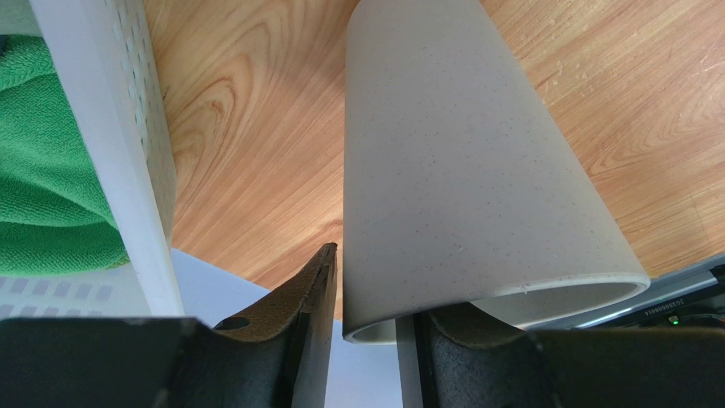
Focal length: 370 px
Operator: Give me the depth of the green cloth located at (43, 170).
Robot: 171 mm or so.
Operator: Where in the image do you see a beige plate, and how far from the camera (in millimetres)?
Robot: I can't tell, because I don't see any beige plate.
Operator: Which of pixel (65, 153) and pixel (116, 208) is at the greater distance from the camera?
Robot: The more distant is pixel (65, 153).
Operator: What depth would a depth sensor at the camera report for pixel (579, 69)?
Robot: It's roughly 190 mm from the lens.
